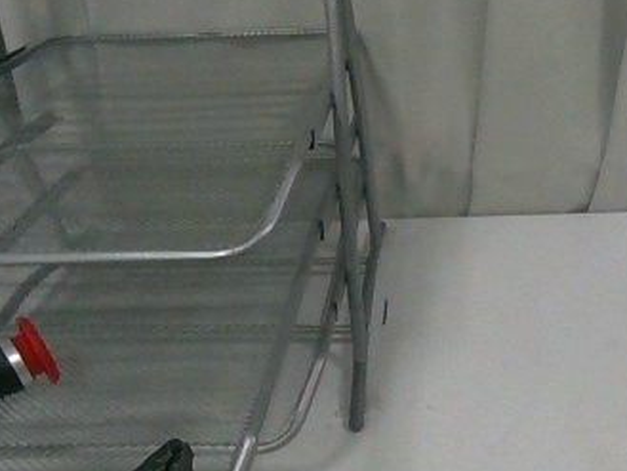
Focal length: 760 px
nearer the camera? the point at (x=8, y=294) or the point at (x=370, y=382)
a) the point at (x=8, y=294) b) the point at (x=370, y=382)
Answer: b)
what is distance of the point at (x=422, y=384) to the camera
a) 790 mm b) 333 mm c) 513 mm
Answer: c)
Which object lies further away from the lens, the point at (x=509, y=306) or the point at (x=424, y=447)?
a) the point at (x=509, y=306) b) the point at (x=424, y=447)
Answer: a)
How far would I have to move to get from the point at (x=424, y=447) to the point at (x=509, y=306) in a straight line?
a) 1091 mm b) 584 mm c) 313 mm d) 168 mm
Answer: d)
